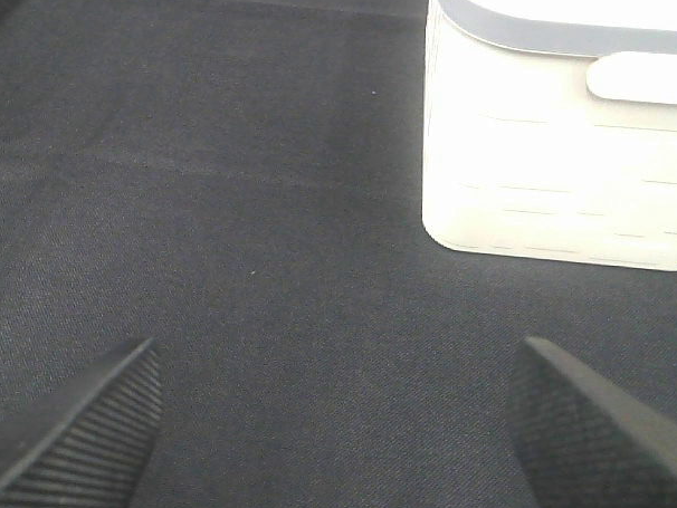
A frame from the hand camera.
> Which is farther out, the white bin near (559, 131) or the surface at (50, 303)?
The surface at (50, 303)
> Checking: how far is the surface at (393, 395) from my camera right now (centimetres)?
Roughly 37.6 centimetres
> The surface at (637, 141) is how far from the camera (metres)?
Roughly 0.323 metres
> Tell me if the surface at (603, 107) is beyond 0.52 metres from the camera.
Nope
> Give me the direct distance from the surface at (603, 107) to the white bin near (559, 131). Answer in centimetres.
Roughly 2.6 centimetres
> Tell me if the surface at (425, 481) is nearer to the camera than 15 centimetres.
Nope
